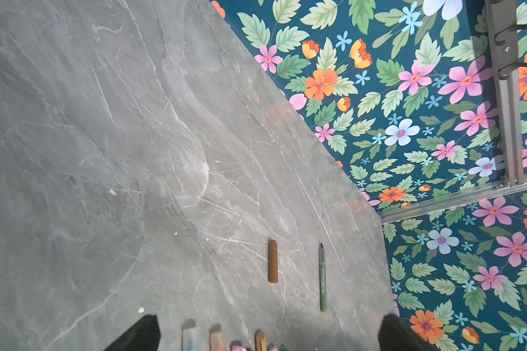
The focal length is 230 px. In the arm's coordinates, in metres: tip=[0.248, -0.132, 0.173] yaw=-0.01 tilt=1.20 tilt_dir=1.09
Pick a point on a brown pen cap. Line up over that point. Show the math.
Brown pen cap: pixel (272, 243)
Spot straight below the gripper: (117, 335)
Gap right in the picture ≈ 0.178 m
Gap up in the picture ≈ 0.116 m
Picture right, in the arm's axes = (cos(yaw), sin(yaw)) = (cos(-0.01), sin(-0.01)) = (1.000, -0.010)
Picture up, in the arm's axes = (-sin(yaw), cos(yaw)) = (0.010, 1.000)
Move = gap right × picture right + gap up × picture up = 0.178 × (1.000, -0.010) + 0.116 × (0.010, 1.000) = (0.179, 0.114) m
Target = tip + move = (0.248, -0.132) + (0.179, 0.114) = (0.427, -0.018) m
Length of the move = √(0.179² + 0.114²) = 0.212 m
Already lined up (within 0.02 m)? 0.212 ≥ 0.02, so no
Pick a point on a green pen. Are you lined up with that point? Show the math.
Green pen: pixel (322, 252)
Spot straight below the gripper: (117, 335)
Gap right in the picture ≈ 0.334 m
Gap up in the picture ≈ 0.136 m
Picture right, in the arm's axes = (cos(yaw), sin(yaw)) = (cos(-0.01), sin(-0.01)) = (1.000, -0.010)
Picture up, in the arm's axes = (-sin(yaw), cos(yaw)) = (0.010, 1.000)
Move = gap right × picture right + gap up × picture up = 0.334 × (1.000, -0.010) + 0.136 × (0.010, 1.000) = (0.335, 0.133) m
Target = tip + move = (0.248, -0.132) + (0.335, 0.133) = (0.583, 0.001) m
Length of the move = √(0.335² + 0.133²) = 0.360 m
Lined up (within 0.02 m)? 0.360 ≥ 0.02, so no
